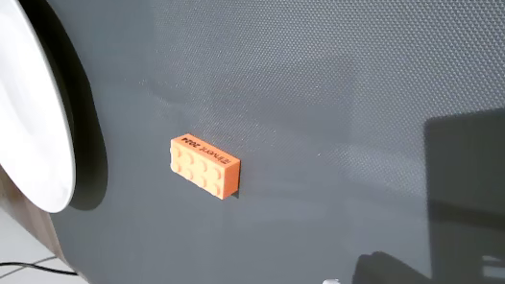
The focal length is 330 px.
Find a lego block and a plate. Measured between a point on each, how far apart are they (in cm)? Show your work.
Lego block: at (204, 163), depth ≈ 15.4 cm
Plate: at (34, 112), depth ≈ 25.9 cm
Offset in the image plane ≈ 16.1 cm
Depth offset = 25.9 - 15.4 = 10.5 cm
Straight-line distance = sqrt(offset in the image plane^2 + depth offset^2) = sqrt(16.1^2 + 10.5^2) = 19.2 cm
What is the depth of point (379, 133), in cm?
11.1
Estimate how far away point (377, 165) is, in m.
0.12
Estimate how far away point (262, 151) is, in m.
0.15
